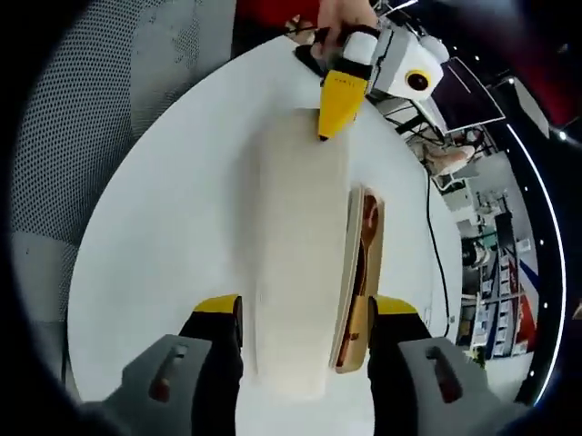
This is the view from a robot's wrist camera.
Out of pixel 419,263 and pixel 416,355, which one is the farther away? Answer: pixel 419,263
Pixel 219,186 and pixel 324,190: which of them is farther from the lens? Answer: pixel 219,186
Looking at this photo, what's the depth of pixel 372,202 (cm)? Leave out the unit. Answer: 24.0
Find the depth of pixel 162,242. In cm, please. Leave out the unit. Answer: 12.0
